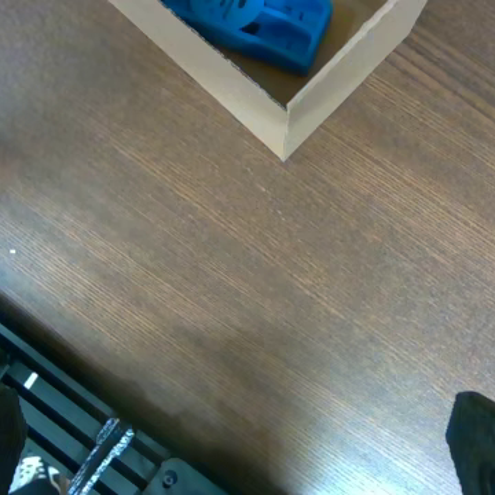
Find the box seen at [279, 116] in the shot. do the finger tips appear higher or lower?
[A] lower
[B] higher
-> [A]
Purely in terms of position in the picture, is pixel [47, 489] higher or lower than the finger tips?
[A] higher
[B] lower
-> [B]
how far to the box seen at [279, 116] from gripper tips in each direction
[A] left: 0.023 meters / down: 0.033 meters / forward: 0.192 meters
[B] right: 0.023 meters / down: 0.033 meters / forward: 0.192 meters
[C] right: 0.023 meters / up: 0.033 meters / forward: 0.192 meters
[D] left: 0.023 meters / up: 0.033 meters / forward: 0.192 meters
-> [C]
